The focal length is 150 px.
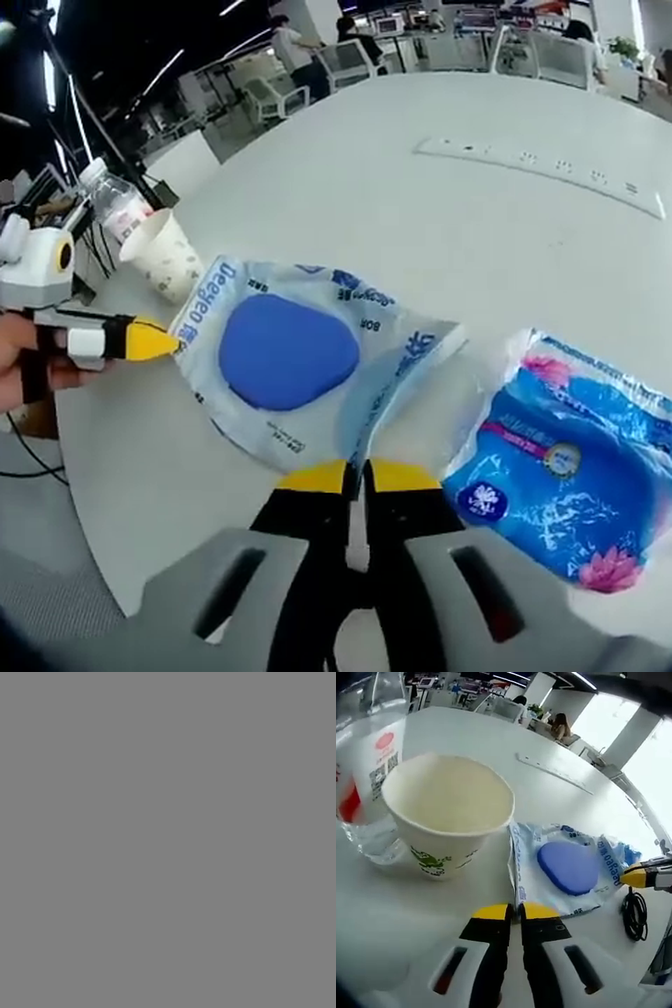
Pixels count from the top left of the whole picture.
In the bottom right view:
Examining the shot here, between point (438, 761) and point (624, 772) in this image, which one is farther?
point (624, 772)

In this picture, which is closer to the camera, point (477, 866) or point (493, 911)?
point (493, 911)

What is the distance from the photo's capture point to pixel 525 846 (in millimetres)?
171

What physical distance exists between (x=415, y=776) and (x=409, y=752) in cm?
22.2

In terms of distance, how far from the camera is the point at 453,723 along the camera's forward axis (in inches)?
14.27

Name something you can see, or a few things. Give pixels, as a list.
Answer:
- paper cup (447, 829)
- water bottle (357, 770)
- clear pouch (564, 872)

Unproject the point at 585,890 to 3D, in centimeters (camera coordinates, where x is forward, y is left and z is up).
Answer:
(15.5, -10.0, -6.3)

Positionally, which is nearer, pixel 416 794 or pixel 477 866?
pixel 416 794

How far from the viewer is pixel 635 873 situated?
0.498 feet

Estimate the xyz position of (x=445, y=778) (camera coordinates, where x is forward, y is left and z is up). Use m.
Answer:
(0.088, 0.040, 0.041)

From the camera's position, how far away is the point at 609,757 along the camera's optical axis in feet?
6.77

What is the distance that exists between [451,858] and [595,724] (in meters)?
4.35

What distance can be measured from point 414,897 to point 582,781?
0.56m

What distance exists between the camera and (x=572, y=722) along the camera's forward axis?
9.784 feet

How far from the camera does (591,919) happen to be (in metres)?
0.15

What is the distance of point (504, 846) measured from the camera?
0.17 meters

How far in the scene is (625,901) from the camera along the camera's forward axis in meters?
0.18

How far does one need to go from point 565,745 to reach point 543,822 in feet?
9.21
